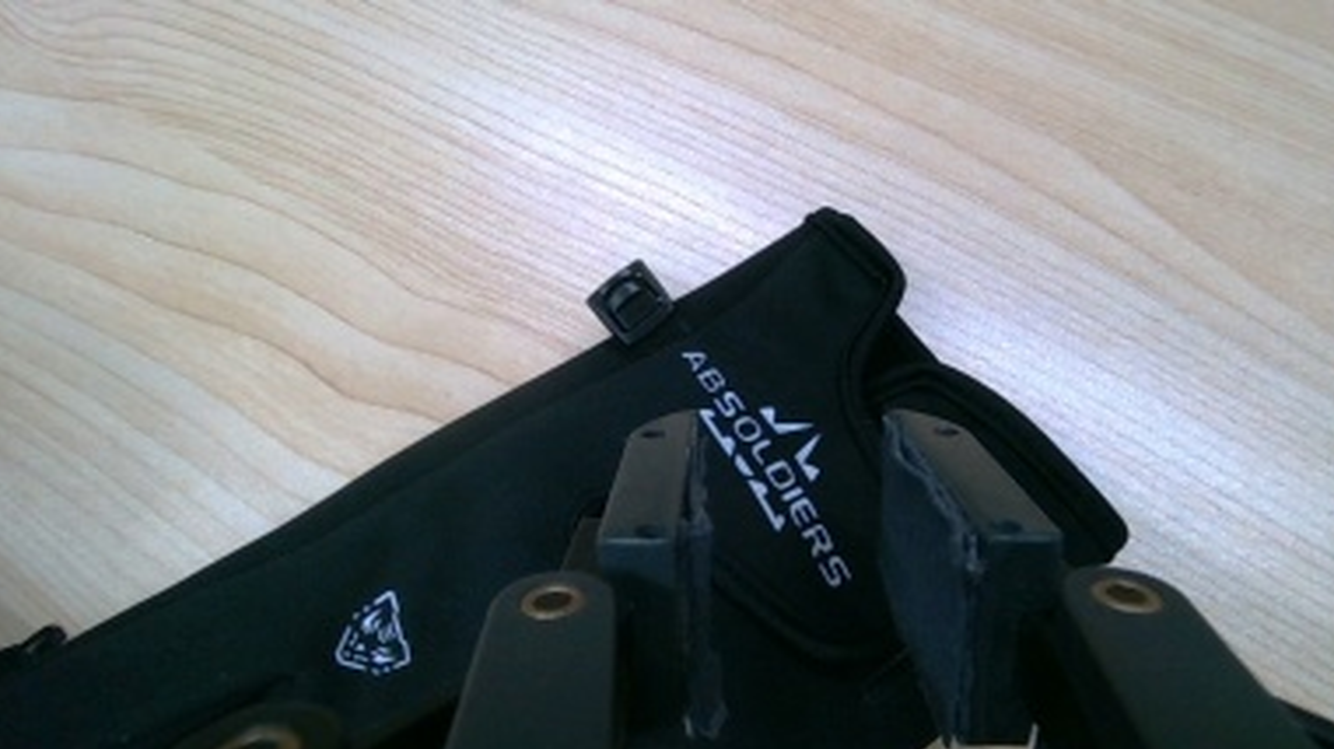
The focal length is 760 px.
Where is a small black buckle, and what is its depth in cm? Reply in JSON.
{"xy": [628, 302], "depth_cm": 16.0}
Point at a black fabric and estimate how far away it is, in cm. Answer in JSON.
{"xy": [327, 621], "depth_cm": 13.2}
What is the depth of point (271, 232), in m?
0.18
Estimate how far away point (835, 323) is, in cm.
14.9
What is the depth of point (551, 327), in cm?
16.7
